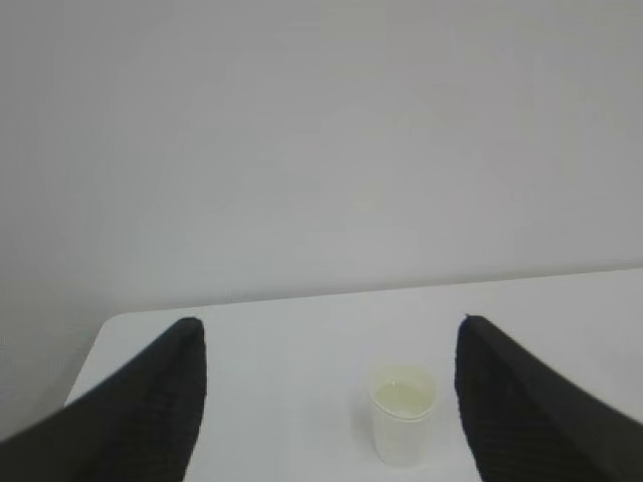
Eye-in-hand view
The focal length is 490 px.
[request] quick check: the spot at pixel (x=310, y=267) or the spot at pixel (x=372, y=352) closer to cam?
[reply] The spot at pixel (x=372, y=352)
[request] Let me know the depth of the spot at pixel (x=314, y=374). Answer in mm. No need to be exact.
[reply] Roughly 627 millimetres
[request] Let me check the distance from the spot at pixel (x=567, y=98) to the spot at pixel (x=596, y=130). Answer in mm. No need to be exact.
[reply] Roughly 73 millimetres
[request] From this vantage point, how far off is the spot at pixel (x=170, y=102), in mm? No need to be exact.
[reply] Roughly 621 millimetres
[request] Looking at this photo, what's the depth of the spot at pixel (x=596, y=130), in mm? No need to be exact.
[reply] Roughly 705 millimetres
[request] Camera distance of the spot at pixel (x=406, y=354), in mm? No need to be exact.
[reply] Roughly 653 millimetres
[request] Roughly how far is the spot at pixel (x=372, y=352) from the spot at pixel (x=406, y=354) in the actual scene, in mm? No need to be exact.
[reply] Roughly 45 millimetres
